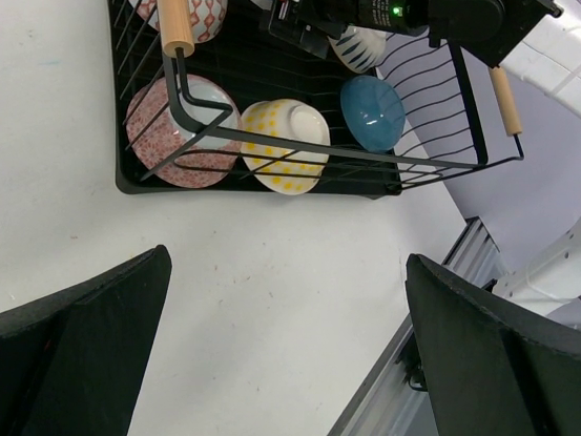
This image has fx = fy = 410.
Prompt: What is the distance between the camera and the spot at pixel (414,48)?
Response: Approximately 72.8 centimeters.

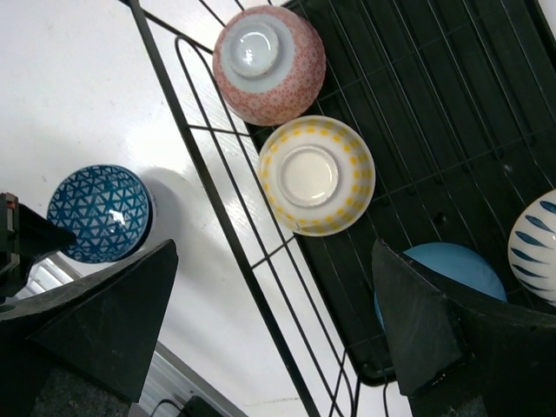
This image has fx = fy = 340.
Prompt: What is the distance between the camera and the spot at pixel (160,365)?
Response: Approximately 48.6 centimeters.

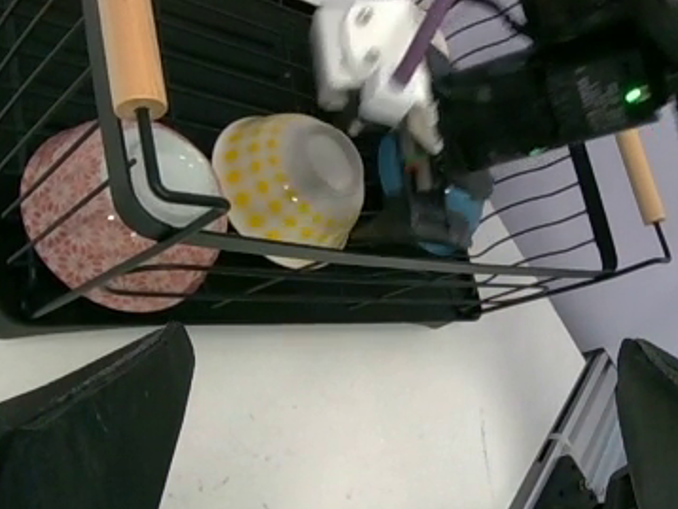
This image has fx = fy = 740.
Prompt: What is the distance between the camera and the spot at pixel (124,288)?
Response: Approximately 40.6 centimeters.

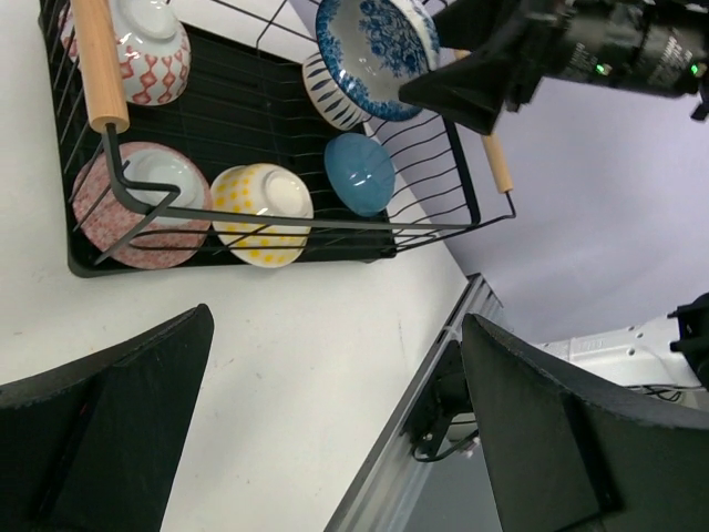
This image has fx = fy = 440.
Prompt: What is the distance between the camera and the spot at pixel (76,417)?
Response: Approximately 7.8 centimeters.

